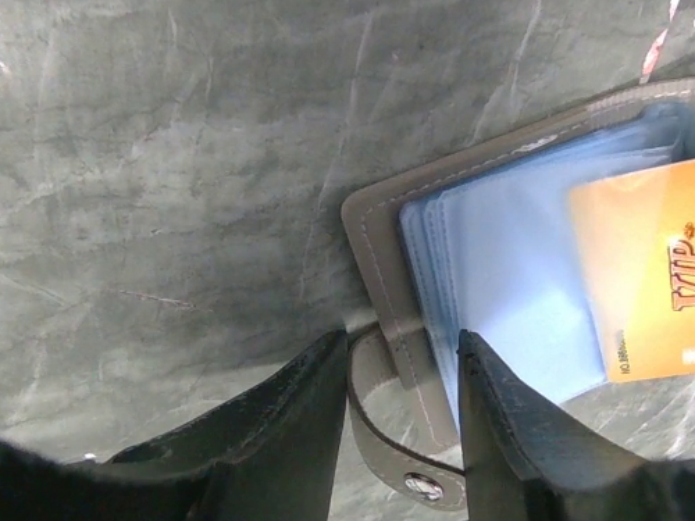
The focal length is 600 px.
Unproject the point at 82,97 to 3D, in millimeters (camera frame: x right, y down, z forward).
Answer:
(-42, -26, 103)

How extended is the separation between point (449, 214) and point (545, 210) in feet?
0.075

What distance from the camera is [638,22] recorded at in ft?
0.391

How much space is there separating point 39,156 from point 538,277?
106 millimetres

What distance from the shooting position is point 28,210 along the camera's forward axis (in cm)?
11.2

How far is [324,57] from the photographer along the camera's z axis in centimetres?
10.8

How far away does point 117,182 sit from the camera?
113 millimetres

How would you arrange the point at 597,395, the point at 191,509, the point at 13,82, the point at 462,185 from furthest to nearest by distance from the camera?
the point at 597,395 → the point at 462,185 → the point at 13,82 → the point at 191,509

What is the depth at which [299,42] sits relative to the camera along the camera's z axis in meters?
0.106

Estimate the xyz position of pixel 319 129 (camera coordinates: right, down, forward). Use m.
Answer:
(-0.005, -0.025, 0.116)

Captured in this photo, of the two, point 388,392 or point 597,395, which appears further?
point 597,395

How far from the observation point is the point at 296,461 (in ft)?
0.315

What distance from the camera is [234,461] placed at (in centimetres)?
7.0

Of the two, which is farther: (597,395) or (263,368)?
(597,395)

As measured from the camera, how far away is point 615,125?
13.1 centimetres

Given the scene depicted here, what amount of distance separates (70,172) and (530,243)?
94mm

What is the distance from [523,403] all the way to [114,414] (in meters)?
0.100

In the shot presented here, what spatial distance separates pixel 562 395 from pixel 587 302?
3.6 cm

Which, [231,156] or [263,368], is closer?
[231,156]

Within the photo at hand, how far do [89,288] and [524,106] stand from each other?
9.6 centimetres

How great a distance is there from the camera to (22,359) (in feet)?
0.430

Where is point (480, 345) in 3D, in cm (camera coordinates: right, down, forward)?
(2.8, 1.8, 12.5)

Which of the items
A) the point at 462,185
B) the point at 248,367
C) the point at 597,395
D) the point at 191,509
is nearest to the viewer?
the point at 191,509
